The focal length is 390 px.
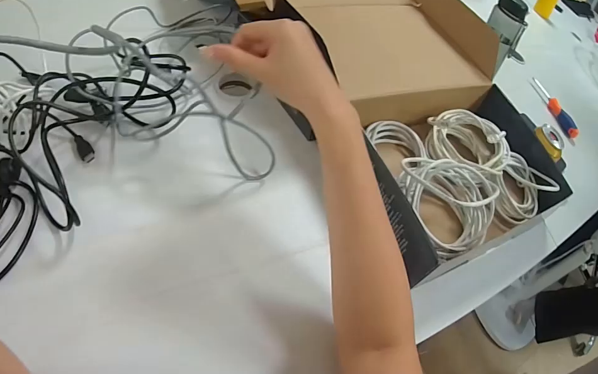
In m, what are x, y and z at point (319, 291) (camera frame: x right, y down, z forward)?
(0.026, 0.115, 0.421)

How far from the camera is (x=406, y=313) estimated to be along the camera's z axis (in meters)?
0.330

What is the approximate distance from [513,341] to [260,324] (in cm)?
125.8

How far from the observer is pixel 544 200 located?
1.780 feet

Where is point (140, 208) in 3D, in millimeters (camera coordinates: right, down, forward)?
(-184, 24, 425)

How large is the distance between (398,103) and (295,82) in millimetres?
269

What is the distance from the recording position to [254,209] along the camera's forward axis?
458 millimetres

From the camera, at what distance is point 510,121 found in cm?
64.1

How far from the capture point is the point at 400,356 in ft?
1.015

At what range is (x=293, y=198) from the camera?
473 mm

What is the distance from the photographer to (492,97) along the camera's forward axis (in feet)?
2.140

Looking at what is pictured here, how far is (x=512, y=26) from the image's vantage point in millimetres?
609

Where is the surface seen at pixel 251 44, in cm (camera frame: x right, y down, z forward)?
(-3.9, -13.2, 33.8)

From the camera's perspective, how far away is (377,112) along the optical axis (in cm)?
52.2
